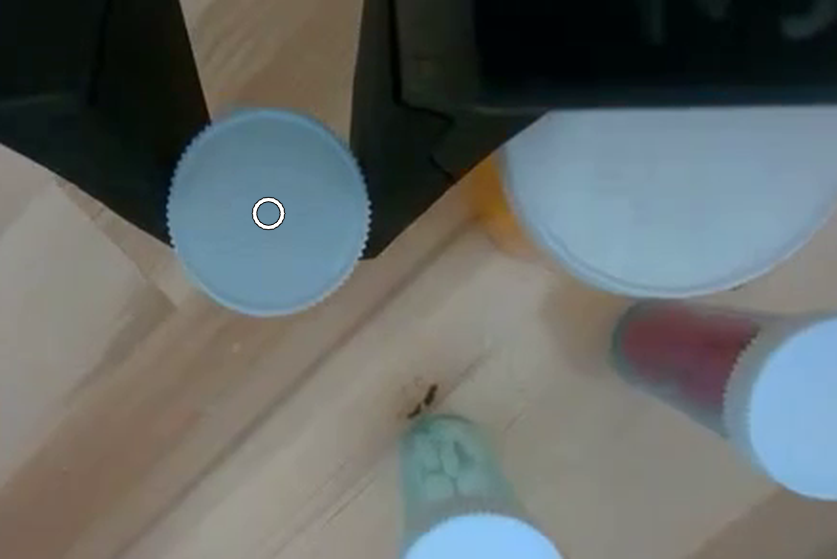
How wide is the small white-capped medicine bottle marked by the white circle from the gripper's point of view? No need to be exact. 0.03 m
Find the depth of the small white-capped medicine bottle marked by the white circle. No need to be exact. 0.08 m
